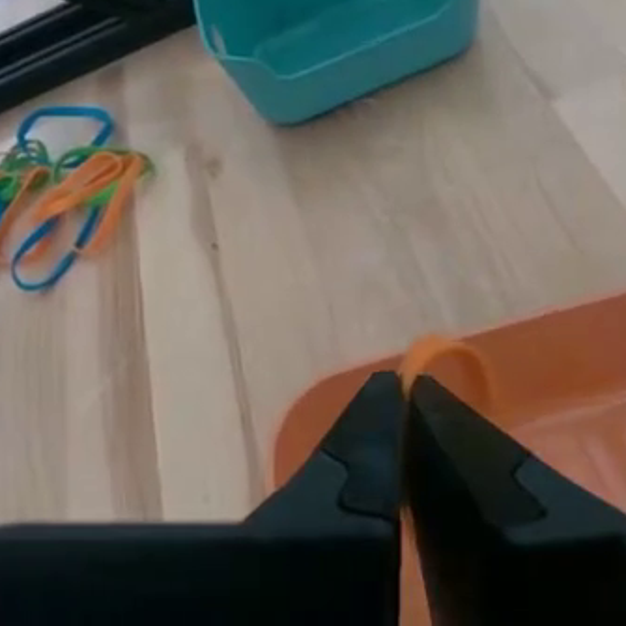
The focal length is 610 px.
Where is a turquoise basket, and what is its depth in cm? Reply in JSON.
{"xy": [322, 25], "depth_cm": 39.0}
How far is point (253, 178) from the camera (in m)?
0.344
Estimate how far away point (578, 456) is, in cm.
21.7
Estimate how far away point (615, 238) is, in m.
0.261
